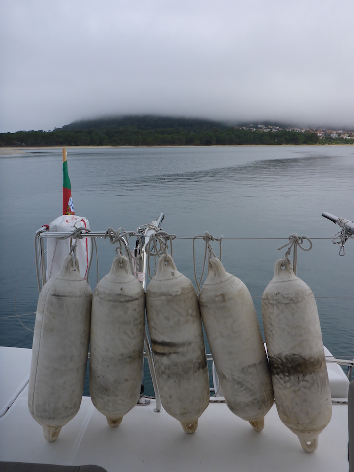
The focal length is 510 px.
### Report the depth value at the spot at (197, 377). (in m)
approx. 1.711 m

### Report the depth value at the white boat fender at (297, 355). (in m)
approx. 1.655 m

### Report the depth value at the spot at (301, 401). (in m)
approx. 1.660 m

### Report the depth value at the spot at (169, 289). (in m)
approx. 1.683 m

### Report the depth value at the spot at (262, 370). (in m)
approx. 1.712 m

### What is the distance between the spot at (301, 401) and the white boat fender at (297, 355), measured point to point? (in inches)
approx. 5.9 in

